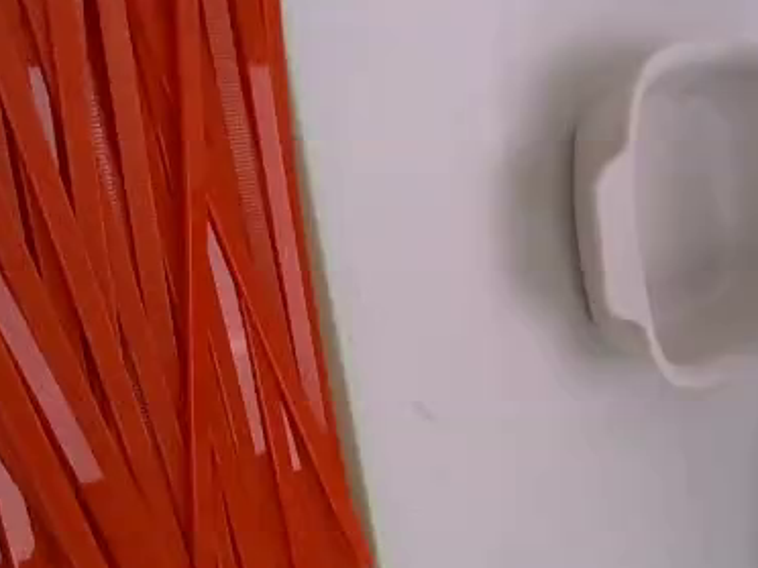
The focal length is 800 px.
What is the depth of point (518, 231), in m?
0.310
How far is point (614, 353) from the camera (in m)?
0.366
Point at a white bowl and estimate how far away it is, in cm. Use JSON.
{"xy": [701, 153], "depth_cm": 42.0}
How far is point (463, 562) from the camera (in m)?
0.295
